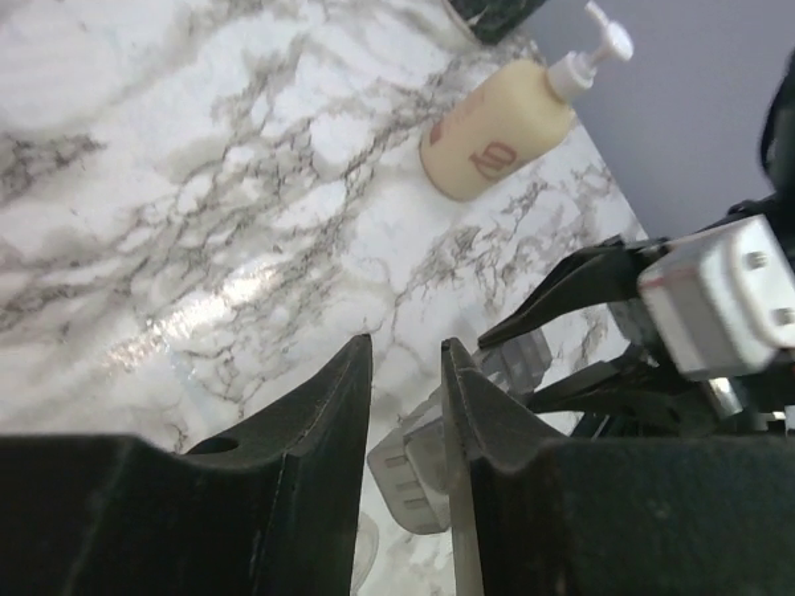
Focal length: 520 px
Q1. Left or right: where is the white-capped bottle relative to the jaws?
[A] left
[B] right
A1. [B] right

Q2. Left or right: where is the white cap relative to the jaws?
[A] left
[B] right
A2. [B] right

Q3. gripper pushed 0.56 m where it points... still short of the white-capped bottle?
[A] No
[B] Yes
A3. [A] No

Q4. How much more forward travel do the fingers need to be level with the white cap?
[A] 0.28 m
[B] 0.40 m
A4. [A] 0.28 m

